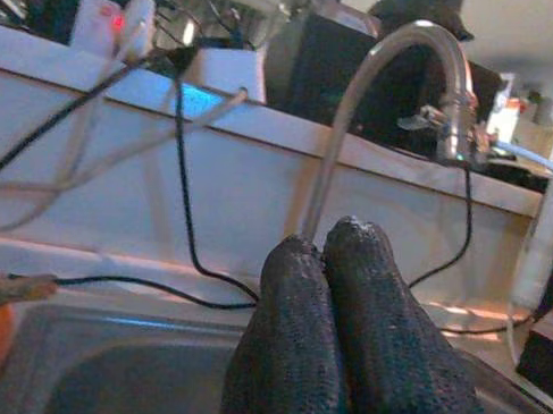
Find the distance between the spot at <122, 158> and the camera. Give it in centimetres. 48.6 cm.
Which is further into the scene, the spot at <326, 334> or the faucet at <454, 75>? The faucet at <454, 75>.
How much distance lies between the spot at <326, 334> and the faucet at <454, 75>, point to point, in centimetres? 33.3 cm.
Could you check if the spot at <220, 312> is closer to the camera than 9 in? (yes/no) No.
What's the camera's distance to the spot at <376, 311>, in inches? 2.6 in.
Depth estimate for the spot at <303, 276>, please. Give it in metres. 0.076 m.
